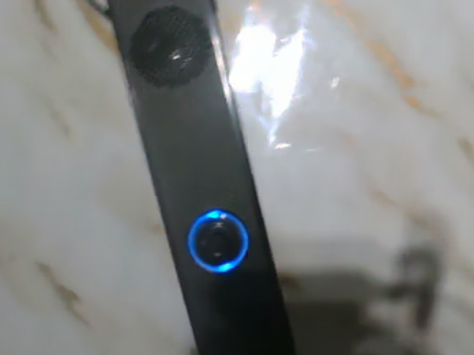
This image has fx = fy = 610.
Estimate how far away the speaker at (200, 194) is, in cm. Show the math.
Physical span ≈ 5.8 cm
Opposite edges: (160, 204), (254, 182)
Span in the image = √((254 − 160)² + (204 − 182)²) = 97 px
Depth = focal length × physical span ÷ span in the image = 610 × 5.8 ÷ 97 = 36.5 cm
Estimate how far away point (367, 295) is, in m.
0.425
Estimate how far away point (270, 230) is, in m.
0.422
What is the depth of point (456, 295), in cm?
42.3
